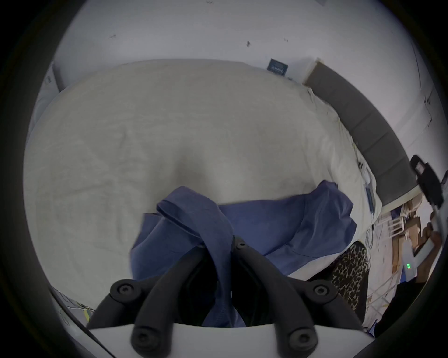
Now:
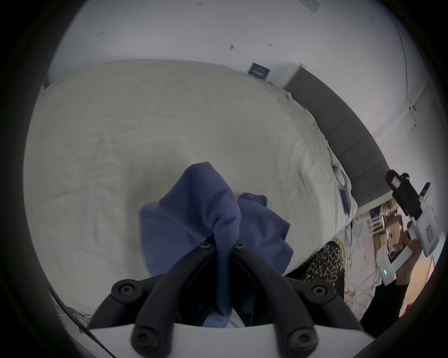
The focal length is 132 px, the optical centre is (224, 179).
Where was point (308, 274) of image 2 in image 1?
[334, 275]
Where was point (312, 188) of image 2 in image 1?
[340, 185]
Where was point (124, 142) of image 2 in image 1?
[150, 137]
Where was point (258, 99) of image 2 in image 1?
[281, 95]
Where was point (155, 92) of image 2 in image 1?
[178, 89]
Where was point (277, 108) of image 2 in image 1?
[301, 103]
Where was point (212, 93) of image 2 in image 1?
[236, 89]
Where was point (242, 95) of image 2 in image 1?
[265, 90]
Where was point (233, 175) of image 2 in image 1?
[265, 170]
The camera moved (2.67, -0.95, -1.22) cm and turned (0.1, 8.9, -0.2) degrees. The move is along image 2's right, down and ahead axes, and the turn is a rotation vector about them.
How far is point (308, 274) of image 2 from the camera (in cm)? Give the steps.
In image 1: (334, 275)
Lens distortion: too large to triangulate
Estimated depth ~ 31.6 cm
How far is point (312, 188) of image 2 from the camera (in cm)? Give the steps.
In image 1: (340, 185)
Lens distortion: too large to triangulate
Estimated depth ~ 41.8 cm
